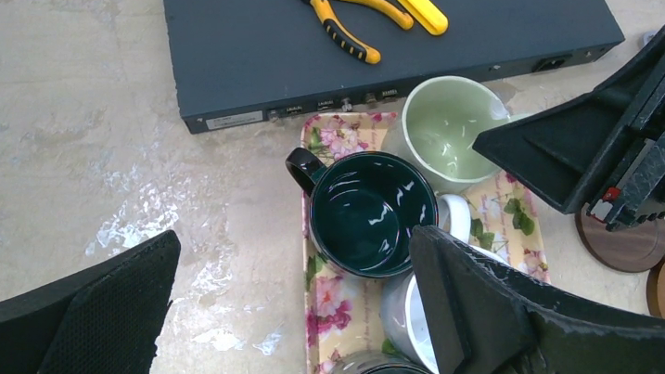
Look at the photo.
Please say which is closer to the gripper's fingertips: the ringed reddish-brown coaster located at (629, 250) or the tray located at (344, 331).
The tray.
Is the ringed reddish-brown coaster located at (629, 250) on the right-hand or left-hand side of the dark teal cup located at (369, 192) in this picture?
Right.
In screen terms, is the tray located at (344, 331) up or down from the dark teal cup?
Down.
